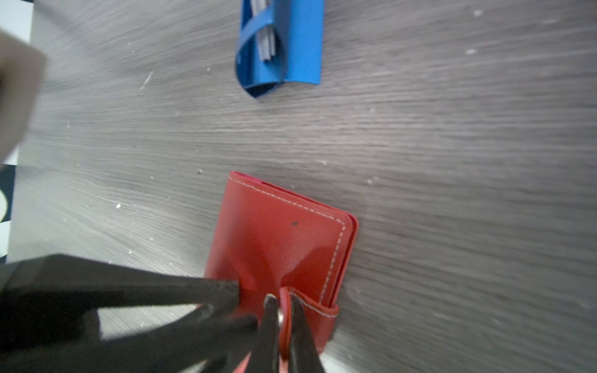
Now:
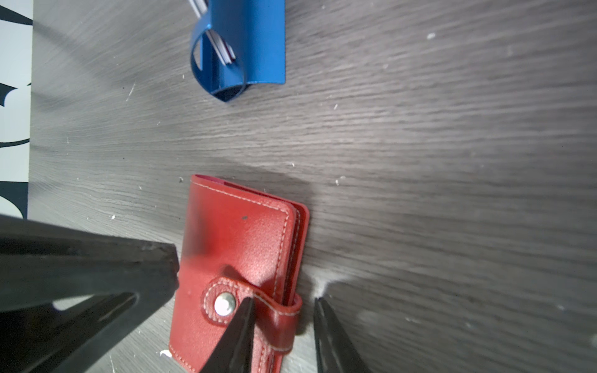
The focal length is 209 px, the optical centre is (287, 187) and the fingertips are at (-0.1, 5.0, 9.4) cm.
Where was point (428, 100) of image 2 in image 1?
[466, 111]
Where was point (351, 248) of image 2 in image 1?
[382, 246]
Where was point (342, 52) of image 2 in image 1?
[381, 59]
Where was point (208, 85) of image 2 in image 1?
[242, 80]
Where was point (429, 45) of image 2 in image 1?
[469, 60]
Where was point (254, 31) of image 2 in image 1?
[294, 31]
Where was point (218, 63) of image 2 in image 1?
[255, 59]
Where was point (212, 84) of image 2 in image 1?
[246, 78]
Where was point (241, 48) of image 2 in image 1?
[284, 46]
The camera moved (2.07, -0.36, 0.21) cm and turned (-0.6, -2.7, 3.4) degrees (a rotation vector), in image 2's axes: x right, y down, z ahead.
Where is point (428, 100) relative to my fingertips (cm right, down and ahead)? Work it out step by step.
Match in image 1: (466, 111)
Lens distortion: small
Corrected for the turn = (466, 111) rotated by (0.6, 2.7, -3.4) degrees = (479, 94)
Parallax in x = 479 - 428 = 51 px
Pixels from centre = 479 - 287 = 192 px
Depth = (focal length * move right - pixels from centre * move ahead) / parallax = (209 * 2.07 - 192 * 0.21) / 51 = (432.63 - 40.32) / 51 = 392.31 / 51 = 7.7 cm
Right of the camera ≈ 5.2 cm
Down from the camera ≈ -3.0 cm
From the fingertips = (right, down, depth) - fingertips = (5.2, -3.0, 7.7) - (-0.1, 5.0, 9.4) = (5.3, -8.0, -1.7) cm
Is that point where the fingertips would close? no
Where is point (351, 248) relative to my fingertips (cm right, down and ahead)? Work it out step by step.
Match in image 1: (382, 246)
Lens distortion: small
Corrected for the turn = (382, 246) rotated by (0.6, 2.7, -3.4) degrees = (397, 239)
Parallax in x = 397 - 351 = 46 px
Pixels from centre = 397 - 287 = 110 px
Depth = (focal length * move right - pixels from centre * move ahead) / parallax = (209 * 2.07 - 110 * 0.21) / 46 = (432.63 - 23.1) / 46 = 409.53 / 46 = 8.9 cm
Right of the camera ≈ 2.8 cm
Down from the camera ≈ 2.4 cm
From the fingertips = (right, down, depth) - fingertips = (2.8, 2.4, 8.9) - (-0.1, 5.0, 9.4) = (2.9, -2.6, -0.5) cm
Is that point where the fingertips would close? no
